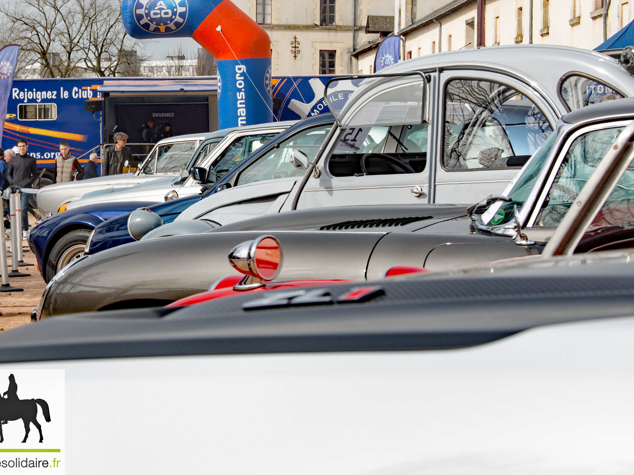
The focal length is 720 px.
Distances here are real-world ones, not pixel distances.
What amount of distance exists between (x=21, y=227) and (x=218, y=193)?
7.26m

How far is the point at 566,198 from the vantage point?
2885mm

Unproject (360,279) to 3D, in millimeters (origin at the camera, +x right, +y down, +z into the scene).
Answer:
(167, 164, 2762)

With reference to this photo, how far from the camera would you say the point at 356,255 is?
9.34 feet

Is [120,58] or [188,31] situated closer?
[188,31]

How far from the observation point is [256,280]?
208 centimetres

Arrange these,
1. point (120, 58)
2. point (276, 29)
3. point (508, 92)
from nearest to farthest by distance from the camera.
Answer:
point (508, 92)
point (120, 58)
point (276, 29)

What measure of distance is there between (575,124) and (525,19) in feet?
100

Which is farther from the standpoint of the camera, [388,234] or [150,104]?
[150,104]

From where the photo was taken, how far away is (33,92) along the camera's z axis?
2251 centimetres

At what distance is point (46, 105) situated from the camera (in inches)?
886

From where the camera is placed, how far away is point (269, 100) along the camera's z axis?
13225 millimetres

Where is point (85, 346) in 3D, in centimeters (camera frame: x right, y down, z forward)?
(-38, 18, 117)

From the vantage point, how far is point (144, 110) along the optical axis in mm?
22051

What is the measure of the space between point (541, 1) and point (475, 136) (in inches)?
1086

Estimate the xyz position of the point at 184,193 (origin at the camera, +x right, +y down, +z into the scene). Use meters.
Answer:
(-1.57, -0.52, 8.48)

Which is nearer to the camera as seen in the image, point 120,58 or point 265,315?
point 265,315

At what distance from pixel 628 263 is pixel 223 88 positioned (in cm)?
1233

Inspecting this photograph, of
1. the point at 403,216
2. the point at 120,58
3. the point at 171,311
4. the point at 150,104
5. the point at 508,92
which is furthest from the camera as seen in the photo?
the point at 120,58

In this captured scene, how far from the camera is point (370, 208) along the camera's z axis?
14.0 ft

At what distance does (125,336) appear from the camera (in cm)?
118

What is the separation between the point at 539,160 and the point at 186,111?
20.2 meters

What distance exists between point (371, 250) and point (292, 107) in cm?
1852
